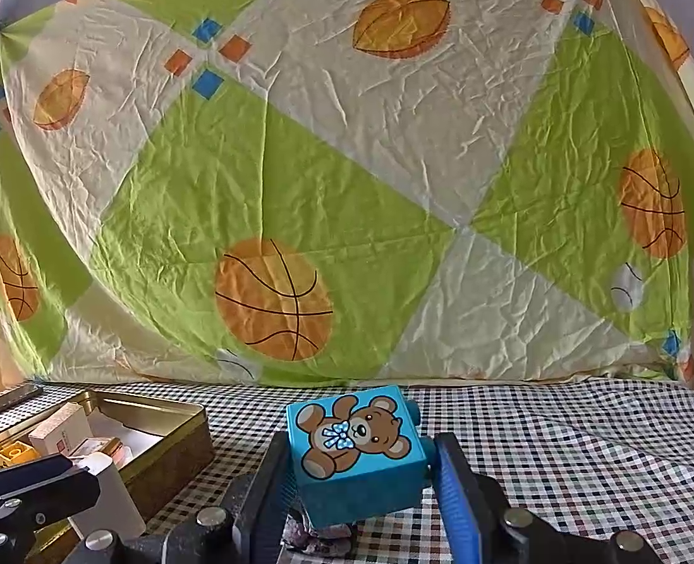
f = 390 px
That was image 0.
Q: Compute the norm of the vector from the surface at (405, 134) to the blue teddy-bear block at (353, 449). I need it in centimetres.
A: 43.2 cm.
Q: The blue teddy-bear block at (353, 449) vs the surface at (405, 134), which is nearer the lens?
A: The blue teddy-bear block at (353, 449).
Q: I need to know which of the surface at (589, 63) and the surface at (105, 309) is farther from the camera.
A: The surface at (105, 309).
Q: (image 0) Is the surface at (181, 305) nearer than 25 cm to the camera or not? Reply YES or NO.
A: NO.
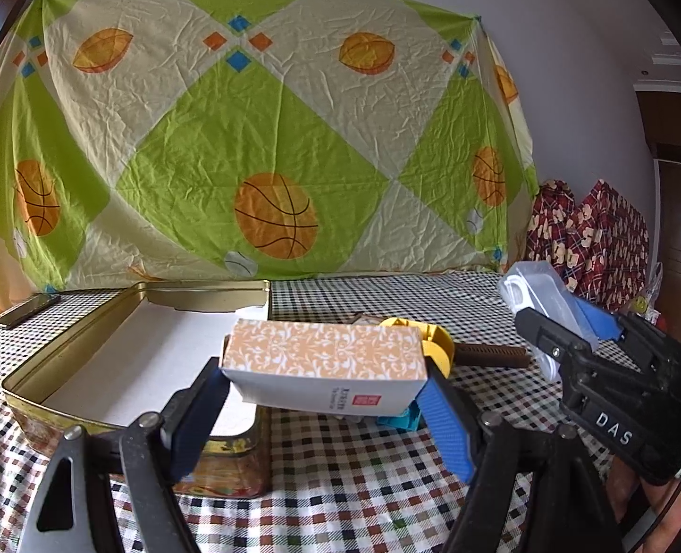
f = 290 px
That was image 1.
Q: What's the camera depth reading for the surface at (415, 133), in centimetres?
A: 56.7 cm.
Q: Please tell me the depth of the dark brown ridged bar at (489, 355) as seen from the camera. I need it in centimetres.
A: 27.1 cm.
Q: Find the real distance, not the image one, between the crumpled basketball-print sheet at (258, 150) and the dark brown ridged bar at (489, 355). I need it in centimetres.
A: 47.3 cm.
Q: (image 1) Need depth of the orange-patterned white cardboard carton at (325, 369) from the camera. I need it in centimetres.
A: 9.7 cm.
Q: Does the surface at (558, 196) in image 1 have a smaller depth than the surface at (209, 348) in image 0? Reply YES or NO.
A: NO.
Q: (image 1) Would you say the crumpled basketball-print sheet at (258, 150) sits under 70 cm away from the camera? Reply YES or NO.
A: YES.
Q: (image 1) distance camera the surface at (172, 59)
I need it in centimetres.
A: 35.4 cm.
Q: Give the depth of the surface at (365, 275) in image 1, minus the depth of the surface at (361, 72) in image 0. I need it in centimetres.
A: 15.3 cm.
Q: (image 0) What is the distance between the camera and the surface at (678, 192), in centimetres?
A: 41.4 cm.
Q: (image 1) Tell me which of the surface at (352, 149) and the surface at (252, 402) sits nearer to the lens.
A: The surface at (252, 402).
